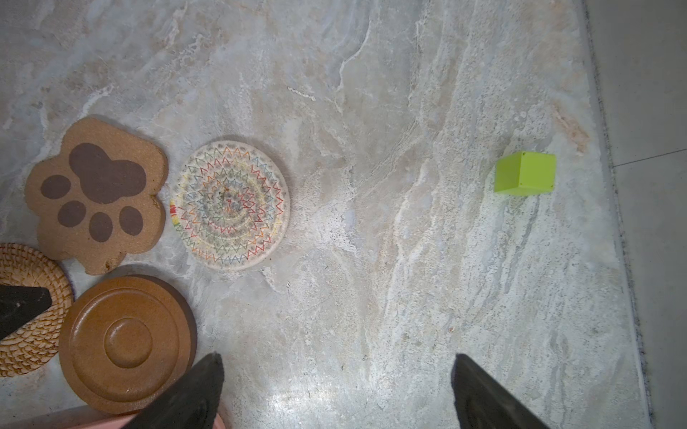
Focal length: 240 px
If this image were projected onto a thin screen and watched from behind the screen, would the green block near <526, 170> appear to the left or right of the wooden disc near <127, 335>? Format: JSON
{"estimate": "left"}

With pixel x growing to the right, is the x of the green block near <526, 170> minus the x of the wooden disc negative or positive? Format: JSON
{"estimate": "positive"}

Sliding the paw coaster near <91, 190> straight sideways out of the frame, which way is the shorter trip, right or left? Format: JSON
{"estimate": "left"}

